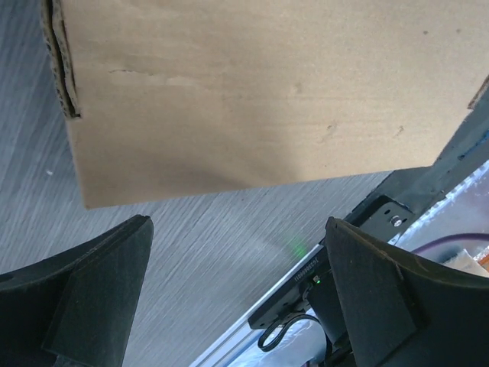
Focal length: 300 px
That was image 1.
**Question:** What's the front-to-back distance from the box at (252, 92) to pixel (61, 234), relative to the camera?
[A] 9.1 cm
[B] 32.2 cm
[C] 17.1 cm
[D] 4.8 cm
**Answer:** D

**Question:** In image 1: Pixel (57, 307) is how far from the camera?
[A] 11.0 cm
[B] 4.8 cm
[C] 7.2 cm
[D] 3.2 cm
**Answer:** C

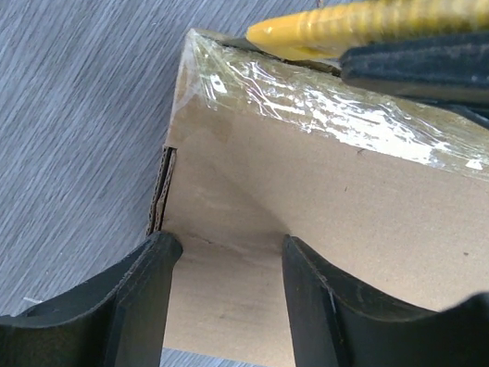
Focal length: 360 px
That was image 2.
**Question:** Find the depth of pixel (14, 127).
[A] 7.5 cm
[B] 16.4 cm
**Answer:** B

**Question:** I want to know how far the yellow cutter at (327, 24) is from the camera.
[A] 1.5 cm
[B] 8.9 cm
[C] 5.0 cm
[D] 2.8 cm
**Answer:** B

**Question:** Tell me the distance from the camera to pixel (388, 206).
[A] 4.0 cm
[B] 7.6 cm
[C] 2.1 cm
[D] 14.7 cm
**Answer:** D

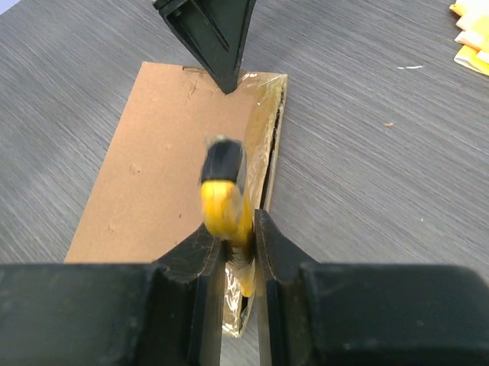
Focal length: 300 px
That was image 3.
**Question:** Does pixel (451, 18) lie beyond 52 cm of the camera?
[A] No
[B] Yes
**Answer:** A

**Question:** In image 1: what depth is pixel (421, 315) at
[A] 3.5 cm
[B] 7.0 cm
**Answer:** B

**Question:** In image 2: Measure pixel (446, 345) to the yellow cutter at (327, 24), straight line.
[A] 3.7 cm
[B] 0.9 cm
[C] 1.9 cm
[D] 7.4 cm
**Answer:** D

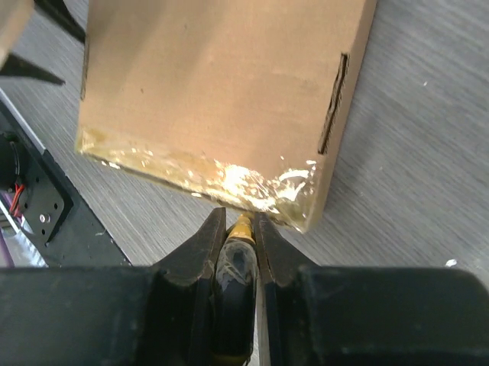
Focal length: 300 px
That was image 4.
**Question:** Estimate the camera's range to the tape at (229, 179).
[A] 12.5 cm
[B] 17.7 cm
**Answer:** B

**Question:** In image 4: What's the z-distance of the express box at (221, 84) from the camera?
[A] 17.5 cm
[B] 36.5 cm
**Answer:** A

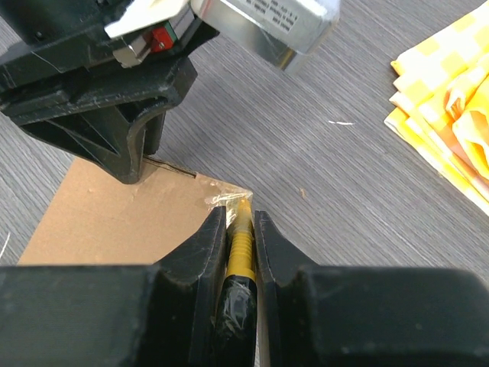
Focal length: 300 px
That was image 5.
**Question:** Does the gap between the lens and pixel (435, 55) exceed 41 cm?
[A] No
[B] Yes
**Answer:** A

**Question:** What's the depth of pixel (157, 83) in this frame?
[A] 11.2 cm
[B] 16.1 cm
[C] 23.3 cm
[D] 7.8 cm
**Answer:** A

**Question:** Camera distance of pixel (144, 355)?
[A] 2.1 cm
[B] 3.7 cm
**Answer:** B

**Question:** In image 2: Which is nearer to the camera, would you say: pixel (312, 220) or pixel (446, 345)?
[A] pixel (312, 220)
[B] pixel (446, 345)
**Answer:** B

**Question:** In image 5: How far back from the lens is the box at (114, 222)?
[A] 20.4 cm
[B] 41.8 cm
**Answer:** A

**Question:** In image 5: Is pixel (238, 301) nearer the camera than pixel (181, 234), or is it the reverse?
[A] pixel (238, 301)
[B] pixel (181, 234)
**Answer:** A

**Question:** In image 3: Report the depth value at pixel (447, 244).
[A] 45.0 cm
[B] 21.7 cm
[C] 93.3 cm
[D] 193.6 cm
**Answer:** B

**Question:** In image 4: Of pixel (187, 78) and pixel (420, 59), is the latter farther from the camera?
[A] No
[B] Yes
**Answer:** A

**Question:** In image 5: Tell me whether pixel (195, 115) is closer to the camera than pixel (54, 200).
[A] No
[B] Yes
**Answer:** A

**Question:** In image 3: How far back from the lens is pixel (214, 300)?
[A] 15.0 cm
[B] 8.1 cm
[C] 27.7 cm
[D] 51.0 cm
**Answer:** B

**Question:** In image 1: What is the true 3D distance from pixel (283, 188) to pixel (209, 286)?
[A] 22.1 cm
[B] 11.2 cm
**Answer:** B

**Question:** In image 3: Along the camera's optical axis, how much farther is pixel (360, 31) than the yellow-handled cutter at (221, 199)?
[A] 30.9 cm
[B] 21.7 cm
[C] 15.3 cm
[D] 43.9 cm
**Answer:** B

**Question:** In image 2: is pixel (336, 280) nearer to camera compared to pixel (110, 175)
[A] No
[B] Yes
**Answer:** B

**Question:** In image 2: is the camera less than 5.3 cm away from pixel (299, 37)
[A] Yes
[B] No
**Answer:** B

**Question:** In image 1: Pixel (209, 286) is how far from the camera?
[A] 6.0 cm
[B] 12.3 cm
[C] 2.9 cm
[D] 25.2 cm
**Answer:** D

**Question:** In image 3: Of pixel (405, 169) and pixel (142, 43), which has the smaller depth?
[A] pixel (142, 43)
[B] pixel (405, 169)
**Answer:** B

